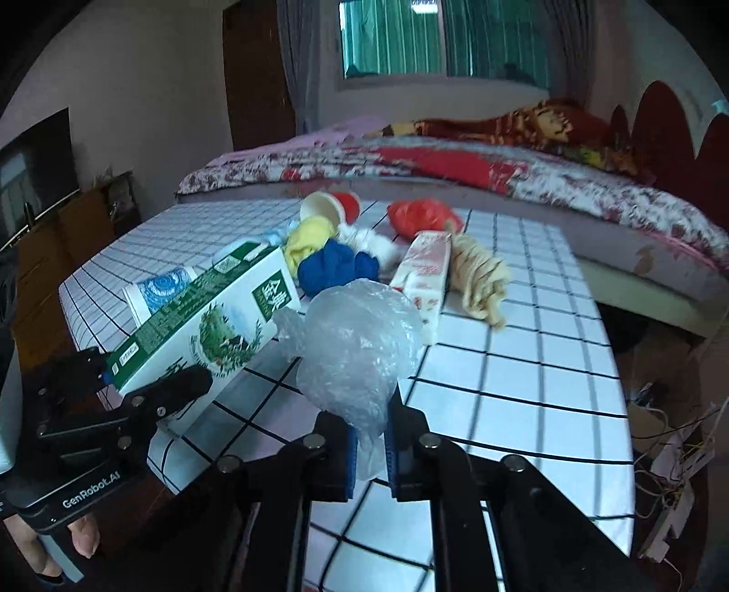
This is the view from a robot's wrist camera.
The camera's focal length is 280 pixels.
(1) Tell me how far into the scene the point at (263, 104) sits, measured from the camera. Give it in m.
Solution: Around 1.834m.
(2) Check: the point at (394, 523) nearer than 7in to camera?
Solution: Yes
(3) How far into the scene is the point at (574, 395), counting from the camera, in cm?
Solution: The point at (574, 395) sits about 15.3cm away.
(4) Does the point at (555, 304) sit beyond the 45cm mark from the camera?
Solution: No
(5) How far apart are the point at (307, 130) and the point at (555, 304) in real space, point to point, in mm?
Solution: Somewhere around 2220mm.
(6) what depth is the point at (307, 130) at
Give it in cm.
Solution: 181.3cm.
